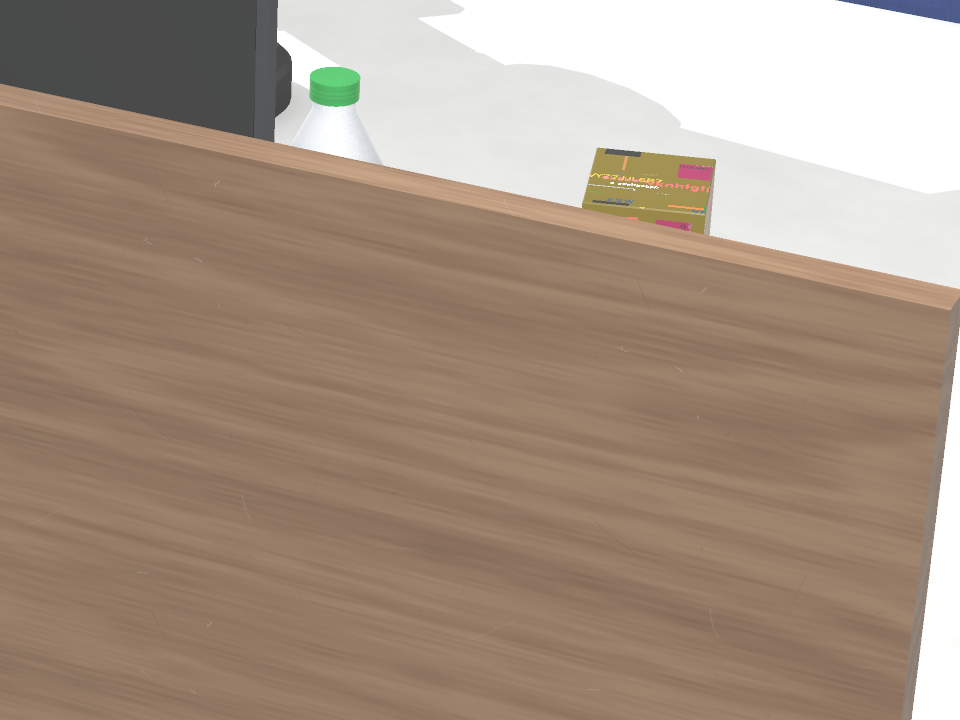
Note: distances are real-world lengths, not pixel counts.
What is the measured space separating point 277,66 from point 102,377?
1.03 m

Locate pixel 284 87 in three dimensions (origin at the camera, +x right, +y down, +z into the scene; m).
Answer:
(-0.139, -0.194, 2.572)

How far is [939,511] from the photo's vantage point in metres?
2.11

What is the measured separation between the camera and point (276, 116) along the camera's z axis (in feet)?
8.44

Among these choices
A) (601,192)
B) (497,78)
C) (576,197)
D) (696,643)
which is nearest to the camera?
(696,643)

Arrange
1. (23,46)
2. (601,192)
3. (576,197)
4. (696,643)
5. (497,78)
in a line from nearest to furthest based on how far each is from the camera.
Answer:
(696,643)
(601,192)
(23,46)
(576,197)
(497,78)

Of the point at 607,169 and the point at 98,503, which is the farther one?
the point at 607,169

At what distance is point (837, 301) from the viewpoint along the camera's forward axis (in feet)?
4.63

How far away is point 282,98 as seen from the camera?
257.3 centimetres

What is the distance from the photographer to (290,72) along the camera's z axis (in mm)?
2581

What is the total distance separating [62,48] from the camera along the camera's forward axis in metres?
2.15

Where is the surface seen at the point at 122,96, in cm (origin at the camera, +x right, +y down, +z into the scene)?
(-21.2, -15.6, 213.9)

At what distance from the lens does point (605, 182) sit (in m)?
2.00

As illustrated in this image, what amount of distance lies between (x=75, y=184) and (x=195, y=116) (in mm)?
589

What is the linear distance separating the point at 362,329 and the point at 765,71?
48.98 inches

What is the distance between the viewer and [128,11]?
83.13 inches

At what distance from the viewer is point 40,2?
214.8 cm

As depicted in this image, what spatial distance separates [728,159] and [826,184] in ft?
0.25

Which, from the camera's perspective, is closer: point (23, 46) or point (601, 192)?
point (601, 192)

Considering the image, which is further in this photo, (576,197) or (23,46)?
(576,197)

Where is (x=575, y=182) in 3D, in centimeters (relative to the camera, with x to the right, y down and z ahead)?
(6.6, -12.3, 250.4)

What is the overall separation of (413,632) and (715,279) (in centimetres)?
23.2

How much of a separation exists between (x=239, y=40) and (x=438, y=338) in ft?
2.04
